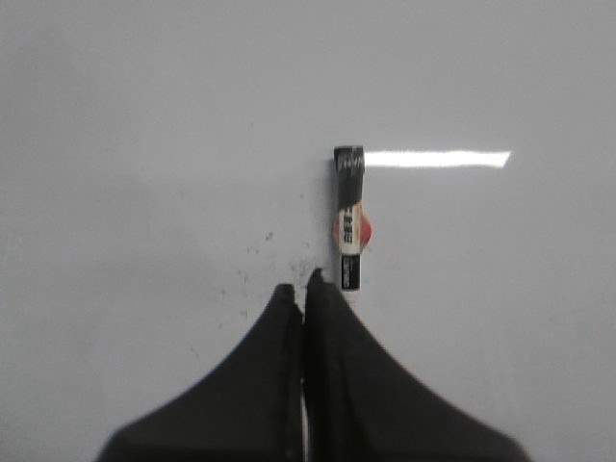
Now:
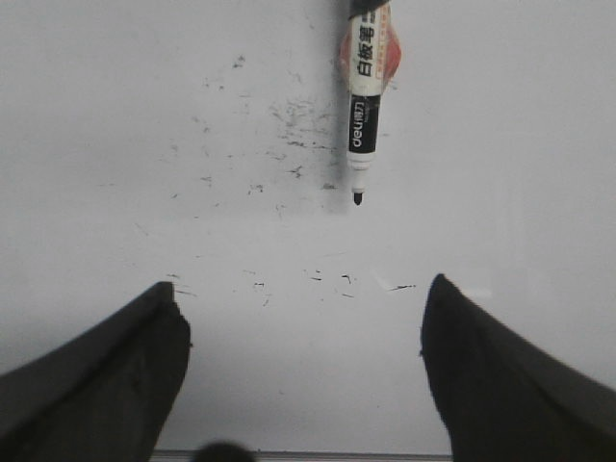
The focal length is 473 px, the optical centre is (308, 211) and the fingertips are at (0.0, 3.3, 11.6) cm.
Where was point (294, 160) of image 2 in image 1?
[304, 297]
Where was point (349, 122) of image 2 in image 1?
[341, 271]
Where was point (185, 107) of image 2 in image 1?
[233, 265]
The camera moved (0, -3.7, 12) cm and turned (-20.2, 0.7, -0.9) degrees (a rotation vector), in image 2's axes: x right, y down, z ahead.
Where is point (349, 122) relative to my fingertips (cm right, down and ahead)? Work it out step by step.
Same point in image 1: (341, 271)
Lens distortion: small
With the camera's turn undone = (341, 271) rotated by (20.2, -0.7, 0.9) degrees = (336, 103)
Disparity in y = 103 - 122 = -19 px
Pixels from centre = 103 - 211 = -108 px
Depth = (focal length × move down - pixels from centre × move ahead) / disparity = (473 × (-3.7) - (-108) × 12) / (-19) = (-1750.1 - (-1296)) / (-19) = -454.1 / (-19) = 23.9 cm
Right of the camera = (x - centre x) × depth / focal length = (349 - 308) × 23.9 / 473 = 2.1 cm
Down from the camera = (y - centre y) × depth / focal length = (122 - 211) × 23.9 / 473 = -4.5 cm
Offset = (right, down, depth) - fingertips = (2.1, -4.5, 23.9) - (0.0, 3.3, 11.6) = (2.1, -7.8, 12.3) cm
Would closing now pinch that exact spot? no
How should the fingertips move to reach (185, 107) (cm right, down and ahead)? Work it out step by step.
Same point in image 1: (233, 265)
Lens distortion: small
With the camera's turn undone = (233, 265) rotated by (20.2, -0.7, 0.9) degrees = (226, 94)
Disparity in x = 226 - 185 = 41 px
Pixels from centre = 226 - 308 = -82 px
Depth = (focal length × move right - pixels from centre × move ahead) / disparity = (473 × 0 - (-82) × 12) / 41 = (0 - (-984)) / 41 = 984 / 41 = 24.0 cm
Right of the camera = (x - centre x) × depth / focal length = (185 - 308) × 24.0 / 473 = -6.2 cm
Down from the camera = (y - centre y) × depth / focal length = (107 - 211) × 24.0 / 473 = -5.3 cm
Offset = (right, down, depth) - fingertips = (-6.2, -5.3, 24.0) - (0.0, 3.3, 11.6) = (-6.2, -8.6, 12.4) cm
Would closing now pinch that exact spot? no
